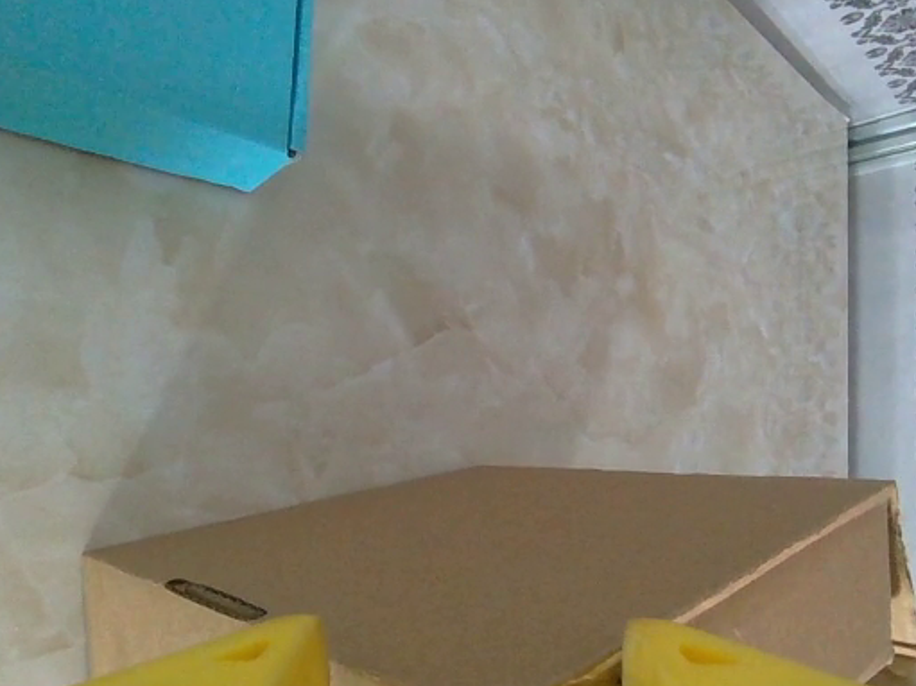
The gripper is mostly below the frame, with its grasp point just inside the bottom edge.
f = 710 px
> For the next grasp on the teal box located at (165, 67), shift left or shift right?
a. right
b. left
b
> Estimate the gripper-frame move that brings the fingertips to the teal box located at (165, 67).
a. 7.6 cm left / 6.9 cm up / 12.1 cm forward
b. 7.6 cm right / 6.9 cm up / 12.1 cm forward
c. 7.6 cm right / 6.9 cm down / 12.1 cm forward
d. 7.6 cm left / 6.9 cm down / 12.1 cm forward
a
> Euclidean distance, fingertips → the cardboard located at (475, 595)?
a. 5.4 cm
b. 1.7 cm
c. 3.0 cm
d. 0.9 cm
c
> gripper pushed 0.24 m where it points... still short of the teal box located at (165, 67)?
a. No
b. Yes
a
